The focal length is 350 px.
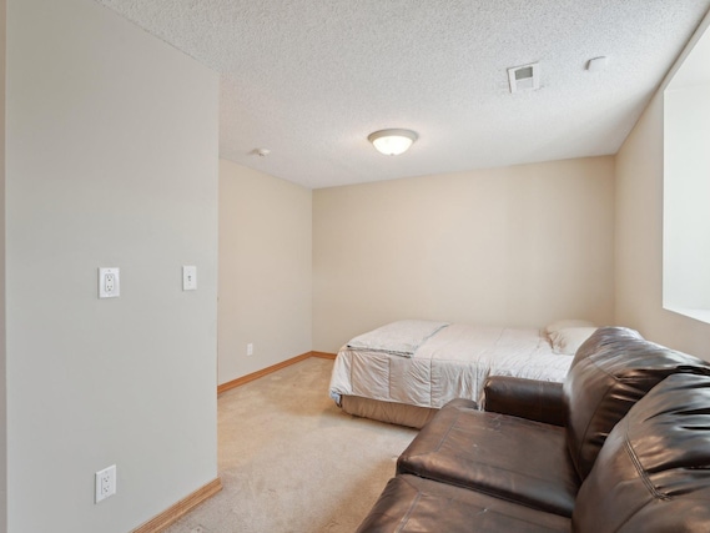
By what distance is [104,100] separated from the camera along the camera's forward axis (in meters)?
1.48

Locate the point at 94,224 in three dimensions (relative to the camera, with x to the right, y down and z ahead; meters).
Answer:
(-1.08, -0.17, 1.45)

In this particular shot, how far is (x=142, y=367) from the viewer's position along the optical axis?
1633mm

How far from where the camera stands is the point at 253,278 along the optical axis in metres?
4.03

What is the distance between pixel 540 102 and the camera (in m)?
2.40

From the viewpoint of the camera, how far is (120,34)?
155cm

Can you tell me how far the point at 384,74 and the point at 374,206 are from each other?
264cm

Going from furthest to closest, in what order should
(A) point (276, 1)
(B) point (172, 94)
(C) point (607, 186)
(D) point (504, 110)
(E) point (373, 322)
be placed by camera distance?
(E) point (373, 322), (C) point (607, 186), (D) point (504, 110), (B) point (172, 94), (A) point (276, 1)

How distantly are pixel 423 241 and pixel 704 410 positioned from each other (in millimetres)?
3611

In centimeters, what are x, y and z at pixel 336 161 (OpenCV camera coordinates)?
(-20, -110, 373)

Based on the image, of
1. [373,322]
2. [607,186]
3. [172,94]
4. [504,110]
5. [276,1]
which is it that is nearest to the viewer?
[276,1]

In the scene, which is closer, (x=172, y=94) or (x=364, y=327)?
(x=172, y=94)

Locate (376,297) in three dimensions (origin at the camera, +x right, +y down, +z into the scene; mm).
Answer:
(274, 411, 4663)

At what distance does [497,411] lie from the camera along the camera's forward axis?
6.10ft

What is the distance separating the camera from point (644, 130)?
99.1 inches

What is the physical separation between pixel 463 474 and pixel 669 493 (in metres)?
0.73

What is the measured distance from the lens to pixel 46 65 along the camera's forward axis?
1.30 meters

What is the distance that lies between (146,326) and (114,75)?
3.65 feet

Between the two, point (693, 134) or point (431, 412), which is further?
point (431, 412)

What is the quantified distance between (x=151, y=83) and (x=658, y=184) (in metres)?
2.91

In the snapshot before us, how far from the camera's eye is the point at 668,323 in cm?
205

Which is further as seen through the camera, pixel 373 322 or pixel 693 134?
pixel 373 322

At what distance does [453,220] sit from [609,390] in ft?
10.4
